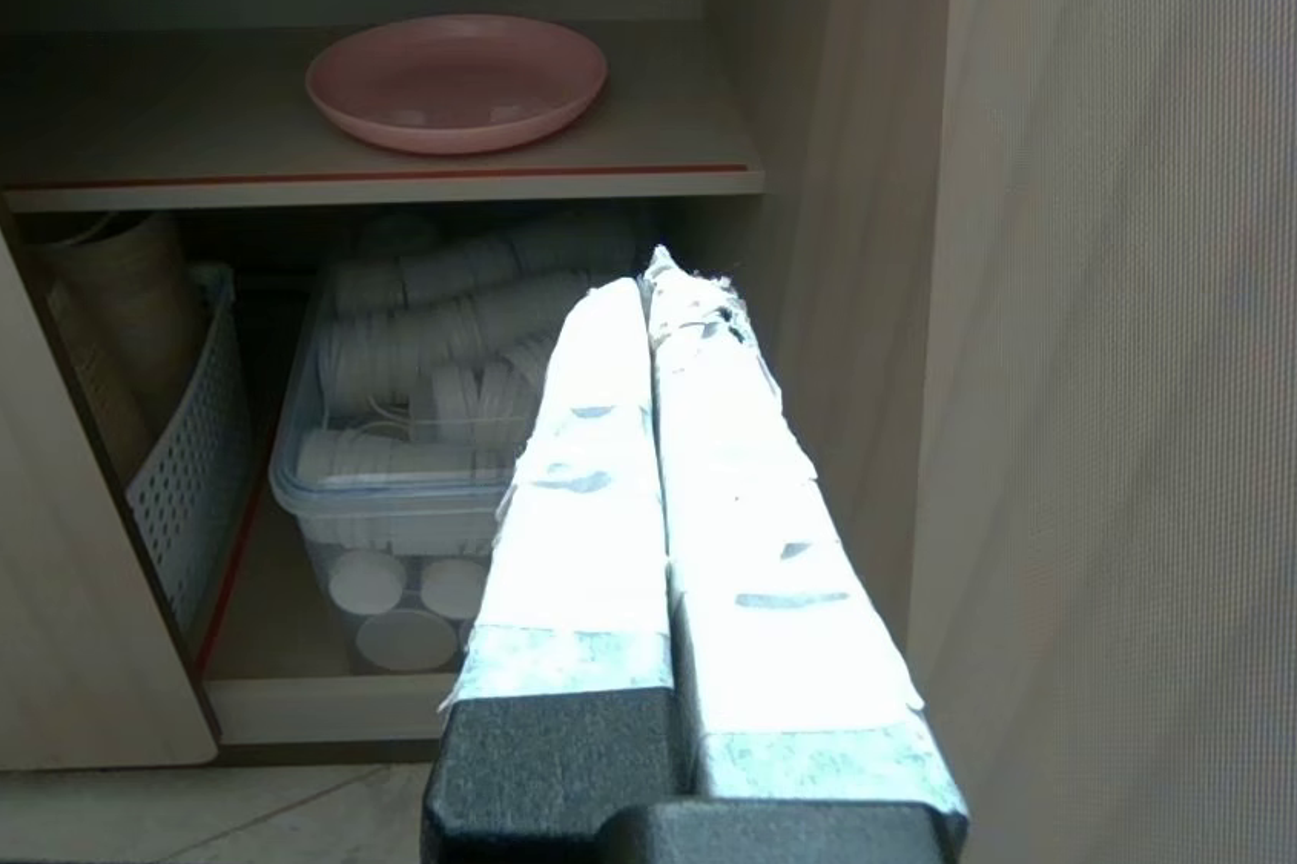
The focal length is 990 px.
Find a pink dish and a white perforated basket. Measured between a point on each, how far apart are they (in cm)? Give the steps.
Pink dish: pixel (455, 80), depth ≈ 70.3 cm
White perforated basket: pixel (194, 479), depth ≈ 82.5 cm
Offset across the image ≈ 37.9 cm
Depth offset = 82.5 - 70.3 = 12.2 cm
Straight-line distance = sqrt(offset across the image^2 + depth offset^2) = sqrt(37.9^2 + 12.2^2) = 39.8 cm
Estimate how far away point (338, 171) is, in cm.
60.4
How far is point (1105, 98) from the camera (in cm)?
26.5
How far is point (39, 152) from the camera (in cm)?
64.0
